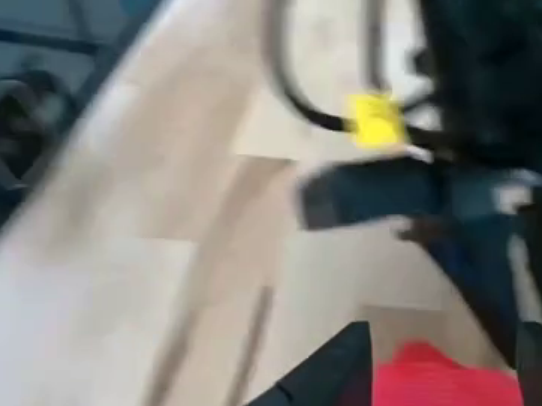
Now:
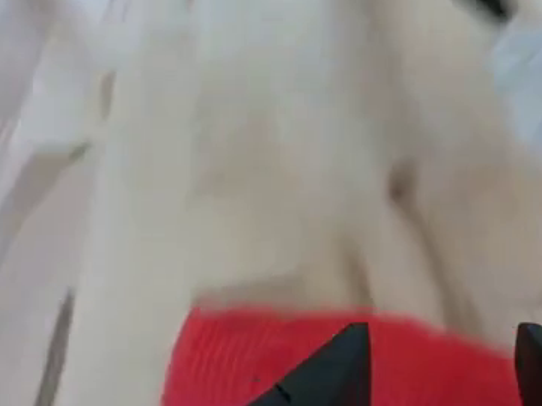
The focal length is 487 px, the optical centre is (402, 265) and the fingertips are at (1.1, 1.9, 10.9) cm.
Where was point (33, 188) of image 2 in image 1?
[249, 187]
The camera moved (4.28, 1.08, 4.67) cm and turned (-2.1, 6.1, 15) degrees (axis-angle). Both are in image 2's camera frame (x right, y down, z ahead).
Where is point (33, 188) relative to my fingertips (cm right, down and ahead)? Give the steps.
Match in image 1: (249, 187)
Lens distortion: small
Without the rotation = (249, 187) rotated by (2.1, -6.1, -15) degrees = (171, 216)
Shift in x = 171 − 33 = 138 px
Pixels from centre = 171 − 402 = -231 px
Depth = (focal length × move right − pixels from centre × move ahead) ÷ shift = (487 × 4.28 − (-231) × 4.67) ÷ 138 = (2084.36 − (-1078.77)) ÷ 138 = 3163.13 ÷ 138 = 22.9 cm
Right of the camera ≈ -17.6 cm
Down from the camera ≈ -3.7 cm
From the fingertips = (right, down, depth) − fingertips = (-17.6, -3.7, 22.9) − (1.1, 1.9, 10.9) = (-18.7, -5.6, 12.0) cm
Would the fingertips close on that exact spot? no
